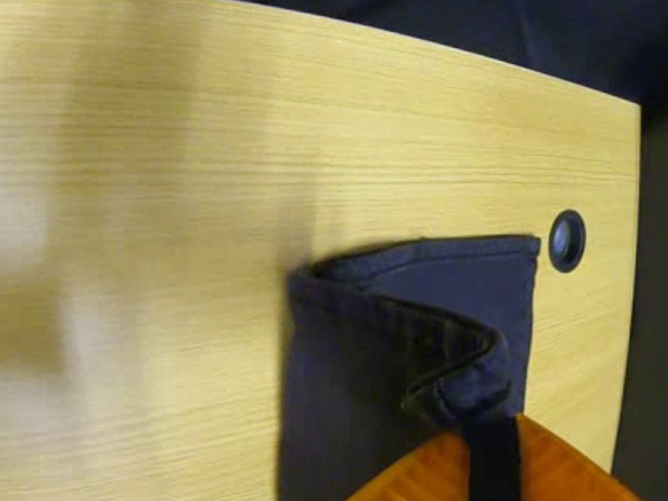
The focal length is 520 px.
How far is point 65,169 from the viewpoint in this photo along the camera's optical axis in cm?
20.0

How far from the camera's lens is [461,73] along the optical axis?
31.3cm

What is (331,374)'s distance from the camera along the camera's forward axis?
23.4cm

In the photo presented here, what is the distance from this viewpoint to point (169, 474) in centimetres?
23.6

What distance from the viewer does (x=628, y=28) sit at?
0.477m

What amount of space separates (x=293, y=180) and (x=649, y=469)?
0.544 meters

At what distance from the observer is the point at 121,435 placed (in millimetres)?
222

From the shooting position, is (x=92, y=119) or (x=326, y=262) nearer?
(x=92, y=119)

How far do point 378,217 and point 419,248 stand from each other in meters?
0.034

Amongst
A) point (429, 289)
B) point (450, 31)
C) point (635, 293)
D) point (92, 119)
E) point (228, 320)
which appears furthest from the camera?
point (450, 31)

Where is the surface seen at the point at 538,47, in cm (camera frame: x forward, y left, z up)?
(57.8, -25.0, 30.1)

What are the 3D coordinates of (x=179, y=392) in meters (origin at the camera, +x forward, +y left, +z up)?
(0.239, 0.080, -0.077)

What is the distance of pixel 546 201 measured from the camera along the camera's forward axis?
382 millimetres

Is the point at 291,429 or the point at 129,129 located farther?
the point at 291,429

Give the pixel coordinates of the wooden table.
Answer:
[45,162]

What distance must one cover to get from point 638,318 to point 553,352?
0.158 m

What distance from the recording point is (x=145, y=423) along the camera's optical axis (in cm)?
22.9

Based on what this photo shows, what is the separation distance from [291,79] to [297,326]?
142 mm
